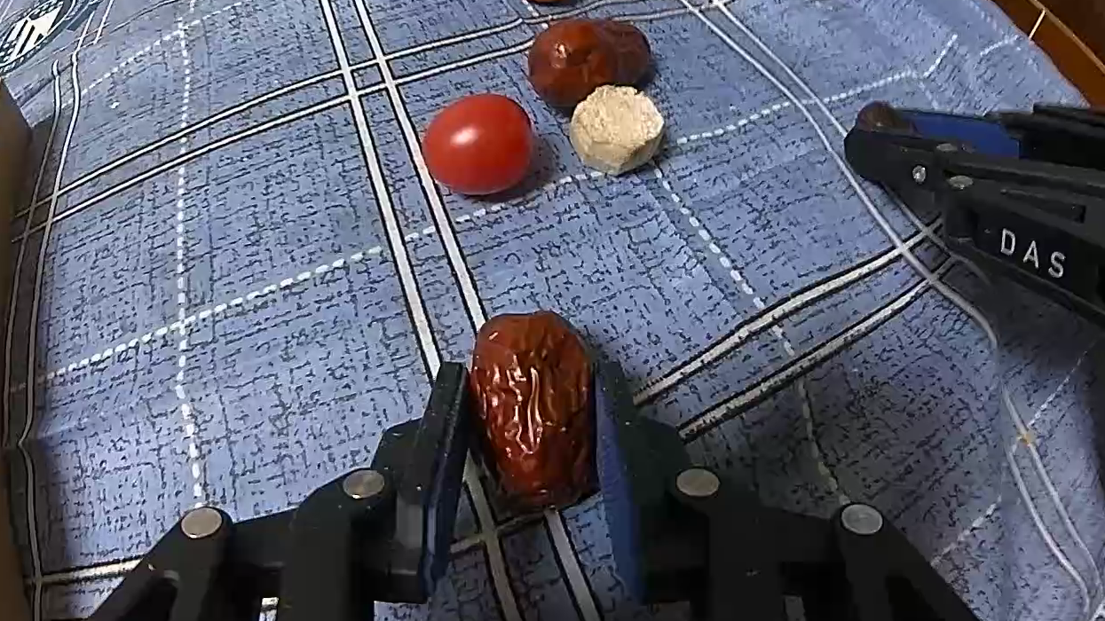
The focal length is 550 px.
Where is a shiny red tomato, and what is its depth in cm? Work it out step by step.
Location: (477, 145)
Opposite edges: (422, 144), (532, 144)
Size in the image = 532 − 422 = 110 px
Actual size ≈ 3.1 cm
Distance from the camera = focal length × actual size ÷ size in the image = 550 × 3.1 ÷ 110 = 15.5 cm
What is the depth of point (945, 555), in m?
0.09
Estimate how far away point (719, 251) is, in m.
0.15
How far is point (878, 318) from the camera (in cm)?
14.0
